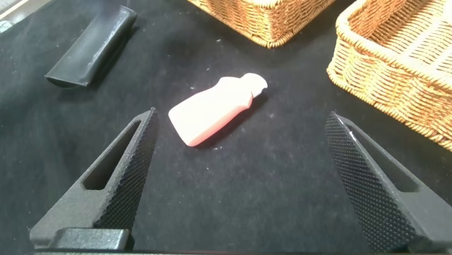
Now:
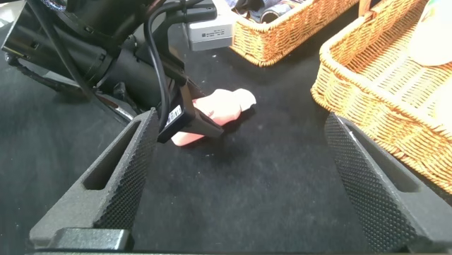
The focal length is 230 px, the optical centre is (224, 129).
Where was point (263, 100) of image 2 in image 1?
[274, 86]
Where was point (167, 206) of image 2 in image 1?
[175, 205]
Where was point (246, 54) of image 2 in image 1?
[252, 36]
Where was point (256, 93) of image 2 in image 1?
[266, 78]
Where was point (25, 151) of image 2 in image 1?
[32, 153]
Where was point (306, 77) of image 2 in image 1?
[320, 56]
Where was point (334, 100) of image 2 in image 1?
[355, 80]
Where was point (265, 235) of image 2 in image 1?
[282, 234]
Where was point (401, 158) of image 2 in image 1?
[439, 141]
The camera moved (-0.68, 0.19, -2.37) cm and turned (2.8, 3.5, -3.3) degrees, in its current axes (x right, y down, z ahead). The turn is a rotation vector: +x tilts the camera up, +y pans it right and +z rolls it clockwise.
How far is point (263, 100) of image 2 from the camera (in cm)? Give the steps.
Match in image 1: (274, 86)
Lens distortion: small
Without the rotation = (274, 86) rotated by (-2.8, -3.5, 3.3) degrees = (261, 100)
Disparity in x = 261 - 263 = -2 px, too small to triangulate
Estimated depth ~ 31.2 cm
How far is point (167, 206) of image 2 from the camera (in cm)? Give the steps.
Match in image 1: (175, 205)
Lens distortion: small
Without the rotation = (175, 205) rotated by (-2.8, -3.5, 3.3) degrees = (154, 216)
Disparity in x = 154 - 167 = -13 px
Pixels from centre = 154 - 224 = -70 px
Depth = (focal length * move right - pixels from centre * move ahead) / disparity = (230 * (-0.68) - (-70) * (-2.37)) / (-13) = (-156.4 - 165.9) / (-13) = -322.3 / (-13) = 24.8 cm
